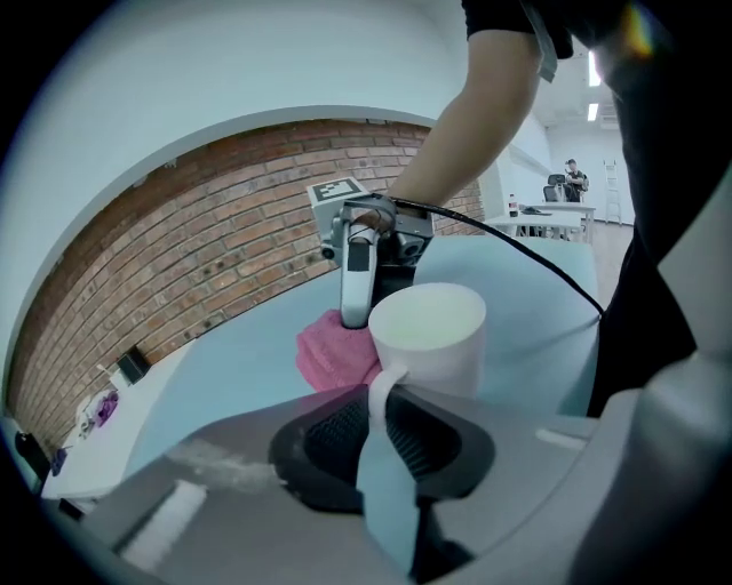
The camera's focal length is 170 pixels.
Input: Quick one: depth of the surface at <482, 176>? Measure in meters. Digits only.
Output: 1.02
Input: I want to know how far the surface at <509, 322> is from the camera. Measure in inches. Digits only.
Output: 7
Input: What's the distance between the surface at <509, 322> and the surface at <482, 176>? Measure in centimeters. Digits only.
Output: 144
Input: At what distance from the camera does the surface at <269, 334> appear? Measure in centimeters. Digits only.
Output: 35
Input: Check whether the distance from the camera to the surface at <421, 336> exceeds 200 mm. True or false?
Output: False
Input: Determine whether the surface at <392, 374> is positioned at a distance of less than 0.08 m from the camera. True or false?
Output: False
